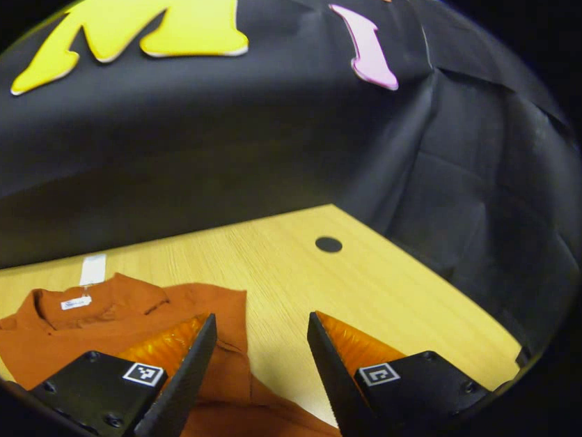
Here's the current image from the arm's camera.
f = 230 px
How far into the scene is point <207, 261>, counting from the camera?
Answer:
~34.7 cm
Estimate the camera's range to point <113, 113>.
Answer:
~18.7 cm
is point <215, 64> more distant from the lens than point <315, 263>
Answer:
no
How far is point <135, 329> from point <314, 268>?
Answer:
~28.9 cm
